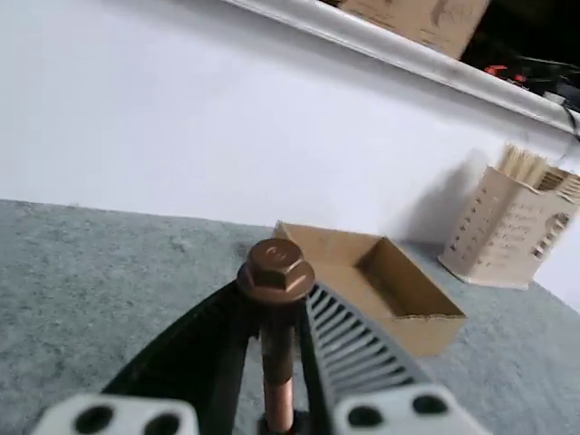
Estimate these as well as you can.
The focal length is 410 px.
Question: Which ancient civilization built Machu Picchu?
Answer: The Inca

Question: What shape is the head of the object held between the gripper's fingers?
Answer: It is hexagonal.

Question: Length of the straight line joining the bolt @ x=276, y=271 and the point at x=143, y=338 in mm? Answer in JSON.
Answer: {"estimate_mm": 249}

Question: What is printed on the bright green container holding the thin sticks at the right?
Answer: The container is beige, not green.

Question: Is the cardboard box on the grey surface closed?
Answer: No, its top is open.

